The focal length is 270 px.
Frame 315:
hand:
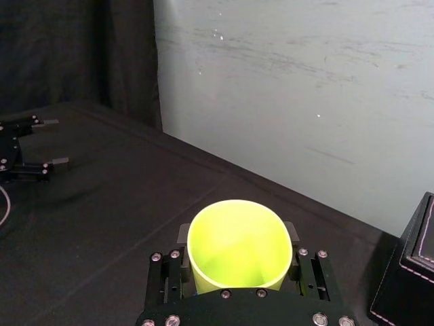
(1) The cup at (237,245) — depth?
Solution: About 18.5 centimeters.
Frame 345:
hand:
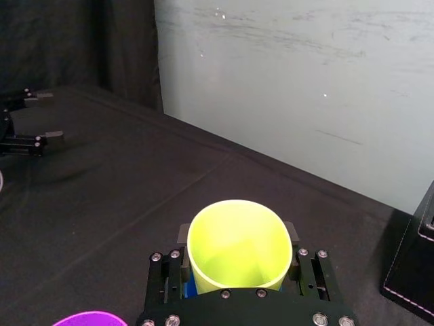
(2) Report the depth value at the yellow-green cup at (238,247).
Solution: Somewhere near 18.4 centimeters.
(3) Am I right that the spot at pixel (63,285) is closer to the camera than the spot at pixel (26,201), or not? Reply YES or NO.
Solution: YES.
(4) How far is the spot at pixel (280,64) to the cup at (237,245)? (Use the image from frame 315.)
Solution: It's about 57.8 centimeters.
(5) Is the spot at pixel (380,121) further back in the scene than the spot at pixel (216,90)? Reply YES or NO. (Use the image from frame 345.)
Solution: NO.
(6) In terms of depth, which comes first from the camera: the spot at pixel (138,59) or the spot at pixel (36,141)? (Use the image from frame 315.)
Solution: The spot at pixel (36,141), I think.
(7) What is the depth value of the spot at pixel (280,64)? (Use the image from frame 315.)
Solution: Roughly 65.5 centimeters from the viewpoint.
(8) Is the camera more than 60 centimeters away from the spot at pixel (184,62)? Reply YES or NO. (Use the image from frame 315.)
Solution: YES.
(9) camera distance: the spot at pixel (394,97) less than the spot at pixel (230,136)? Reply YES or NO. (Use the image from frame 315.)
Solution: YES.
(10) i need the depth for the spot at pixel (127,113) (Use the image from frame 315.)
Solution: It's roughly 89.7 centimeters from the lens.
